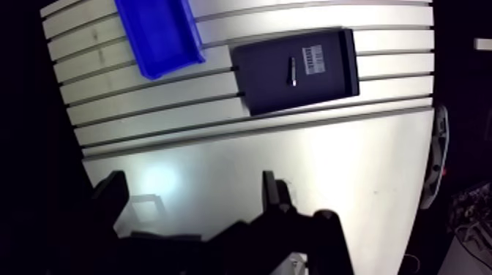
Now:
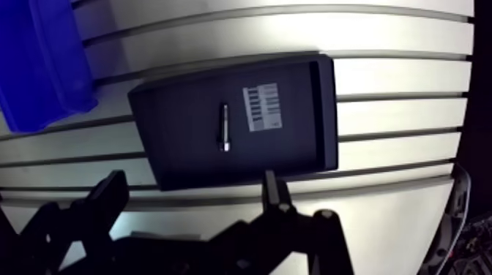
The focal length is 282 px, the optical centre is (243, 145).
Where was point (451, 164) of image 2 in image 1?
[430, 98]
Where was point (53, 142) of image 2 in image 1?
[156, 93]
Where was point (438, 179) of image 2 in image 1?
[424, 108]
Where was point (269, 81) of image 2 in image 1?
[317, 43]
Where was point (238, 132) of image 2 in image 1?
[300, 74]
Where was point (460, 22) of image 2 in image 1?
[424, 6]
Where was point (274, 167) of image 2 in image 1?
[321, 97]
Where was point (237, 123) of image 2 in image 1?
[299, 69]
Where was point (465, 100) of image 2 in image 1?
[432, 54]
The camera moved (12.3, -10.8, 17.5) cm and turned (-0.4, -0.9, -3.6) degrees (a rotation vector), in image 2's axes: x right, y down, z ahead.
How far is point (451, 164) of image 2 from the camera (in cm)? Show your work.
Same point in image 1: (430, 98)
Lens distortion: too large to triangulate
Depth by eye ≈ 32.8 cm
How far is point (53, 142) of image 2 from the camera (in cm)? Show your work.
Same point in image 1: (156, 93)
Lens distortion: too large to triangulate
Depth by eye ≈ 33.6 cm
